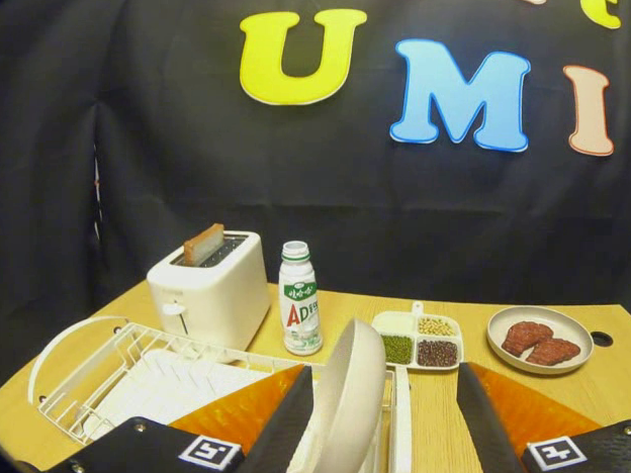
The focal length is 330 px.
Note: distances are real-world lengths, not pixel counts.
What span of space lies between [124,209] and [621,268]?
4.843 feet

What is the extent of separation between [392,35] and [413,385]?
869 millimetres

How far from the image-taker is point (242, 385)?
392 millimetres

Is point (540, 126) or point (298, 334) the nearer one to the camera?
point (298, 334)

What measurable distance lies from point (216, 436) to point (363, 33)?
35.76 inches

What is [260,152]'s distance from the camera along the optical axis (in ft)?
2.581

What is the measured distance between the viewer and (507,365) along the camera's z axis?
0.393 metres

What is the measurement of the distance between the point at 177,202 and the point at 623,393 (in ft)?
3.450

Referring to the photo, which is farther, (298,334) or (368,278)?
(368,278)

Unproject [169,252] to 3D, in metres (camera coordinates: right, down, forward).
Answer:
(-0.416, 0.047, 0.870)

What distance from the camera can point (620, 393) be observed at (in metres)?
0.264

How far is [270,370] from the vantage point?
418mm

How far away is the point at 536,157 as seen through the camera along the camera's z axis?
67.4 centimetres

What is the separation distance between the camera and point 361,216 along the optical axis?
0.780 m

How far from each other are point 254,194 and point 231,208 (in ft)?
0.246

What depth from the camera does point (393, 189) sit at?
75.4cm

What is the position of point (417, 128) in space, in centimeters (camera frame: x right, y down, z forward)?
(22.9, -29.5, 71.8)

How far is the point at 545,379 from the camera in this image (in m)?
0.344

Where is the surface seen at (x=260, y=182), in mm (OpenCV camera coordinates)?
(-140, -150, 802)

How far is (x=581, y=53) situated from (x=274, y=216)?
1.033m
